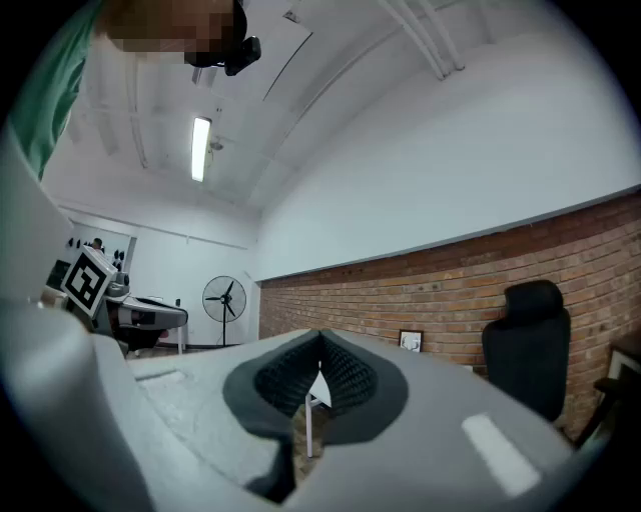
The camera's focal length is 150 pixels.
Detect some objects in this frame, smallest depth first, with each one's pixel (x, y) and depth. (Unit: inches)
1. framed picture: [410, 340]; 30.1 in
2. black standing fan: [223, 298]; 89.4 in

